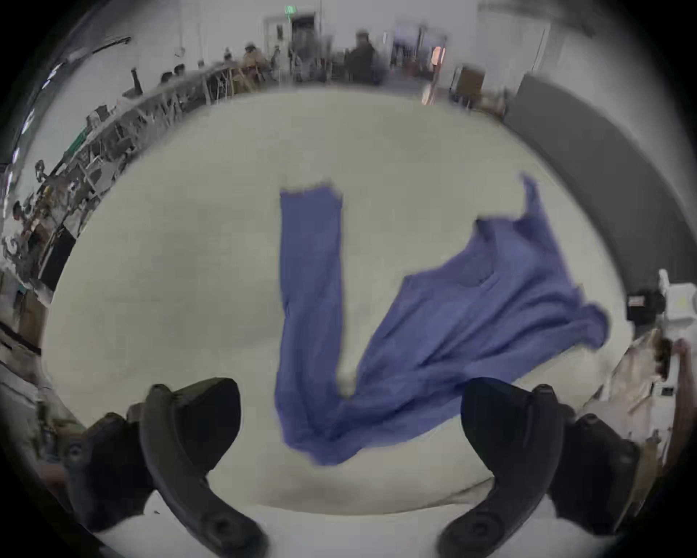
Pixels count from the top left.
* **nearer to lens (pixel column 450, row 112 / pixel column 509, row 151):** pixel column 509, row 151
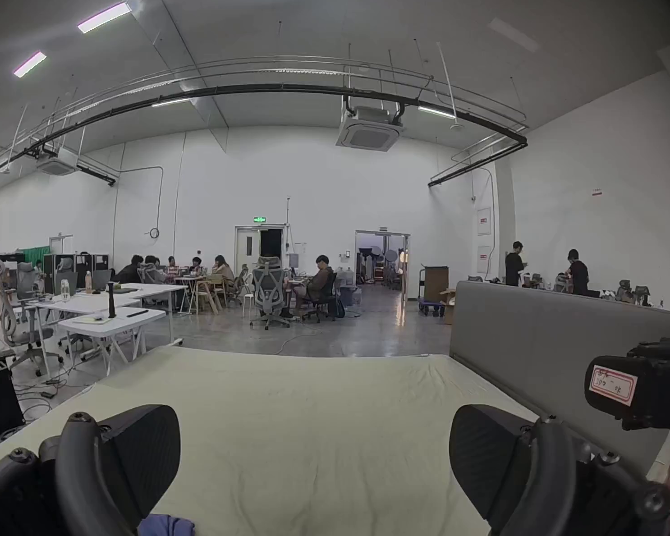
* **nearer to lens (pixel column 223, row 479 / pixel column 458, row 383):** pixel column 223, row 479
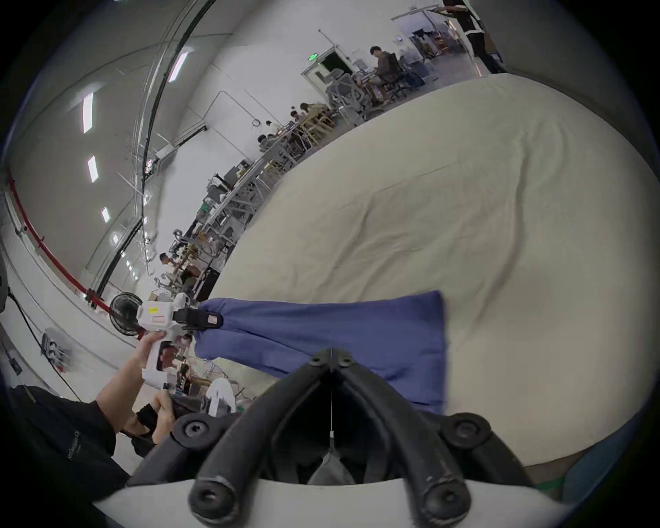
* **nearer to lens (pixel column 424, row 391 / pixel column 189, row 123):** pixel column 424, row 391
